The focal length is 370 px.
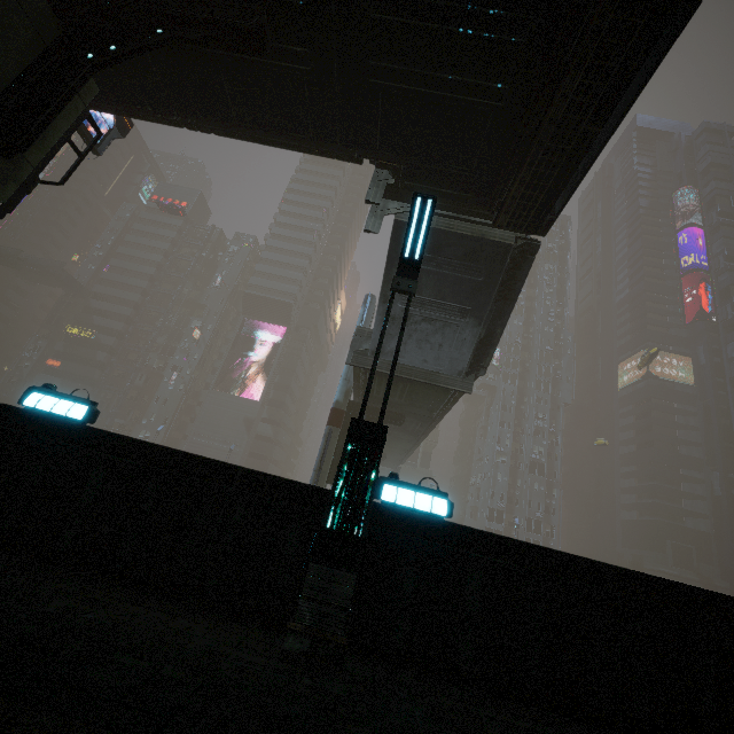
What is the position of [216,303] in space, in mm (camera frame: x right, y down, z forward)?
(-28560, -12054, 69500)

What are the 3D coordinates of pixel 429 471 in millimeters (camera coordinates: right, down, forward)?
(11166, 18747, 65562)

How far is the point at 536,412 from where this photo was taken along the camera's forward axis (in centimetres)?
6475

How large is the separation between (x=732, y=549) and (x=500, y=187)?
75.9 metres

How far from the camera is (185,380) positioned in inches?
2500

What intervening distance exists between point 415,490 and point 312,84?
386 inches

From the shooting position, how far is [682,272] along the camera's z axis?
7862 centimetres

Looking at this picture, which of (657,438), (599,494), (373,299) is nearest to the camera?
(373,299)

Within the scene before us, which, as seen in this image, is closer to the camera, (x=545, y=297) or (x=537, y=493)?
(x=537, y=493)

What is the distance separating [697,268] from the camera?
74.3 meters

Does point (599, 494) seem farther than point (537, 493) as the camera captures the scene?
Yes

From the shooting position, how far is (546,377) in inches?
2643

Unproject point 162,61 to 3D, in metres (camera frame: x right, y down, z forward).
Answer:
(-5.30, -7.92, 9.51)

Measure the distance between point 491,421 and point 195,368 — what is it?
53.7 metres

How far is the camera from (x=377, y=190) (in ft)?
37.6

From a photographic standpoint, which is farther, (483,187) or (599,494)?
(599,494)

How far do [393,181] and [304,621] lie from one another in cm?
1157

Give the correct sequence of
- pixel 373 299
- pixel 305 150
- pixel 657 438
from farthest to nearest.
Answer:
pixel 657 438 → pixel 373 299 → pixel 305 150

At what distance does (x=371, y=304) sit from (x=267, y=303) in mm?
46051

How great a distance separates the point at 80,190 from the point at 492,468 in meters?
99.7

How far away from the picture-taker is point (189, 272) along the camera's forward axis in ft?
229

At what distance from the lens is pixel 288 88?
30.7ft

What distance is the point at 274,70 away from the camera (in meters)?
9.04
